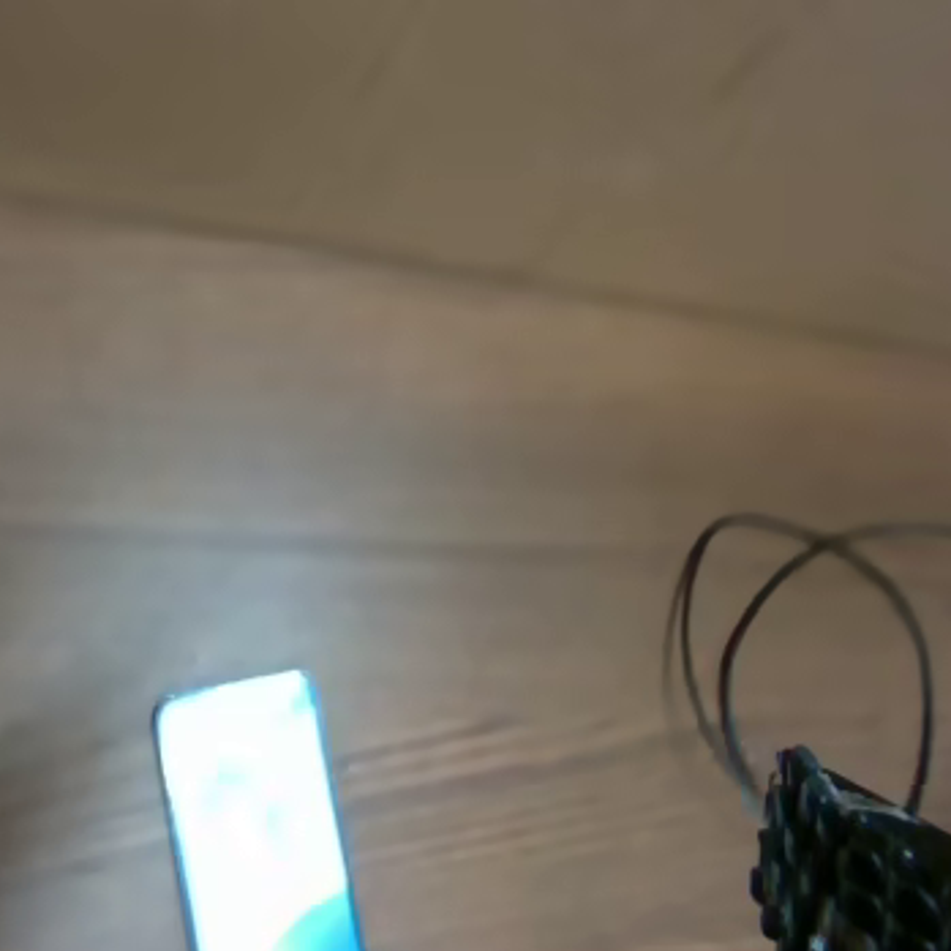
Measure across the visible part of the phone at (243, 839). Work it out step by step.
Real span ≈ 7.5 cm
Edge pixels: (174, 852), (338, 823)
Span in pixels = √((338 − 174)² + (852 − 823)²) = 167 px
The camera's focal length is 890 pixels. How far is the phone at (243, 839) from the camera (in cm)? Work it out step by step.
Depth = focal length × real span ÷ span in pixels = 890 × 7.5 ÷ 167 = 40.0 cm
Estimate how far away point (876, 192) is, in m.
0.456
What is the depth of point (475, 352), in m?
0.512
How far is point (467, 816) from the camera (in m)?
0.446
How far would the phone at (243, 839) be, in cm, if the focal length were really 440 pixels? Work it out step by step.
Depth = focal length × real span ÷ span in pixels = 440 × 7.5 ÷ 167 = 19.8 cm
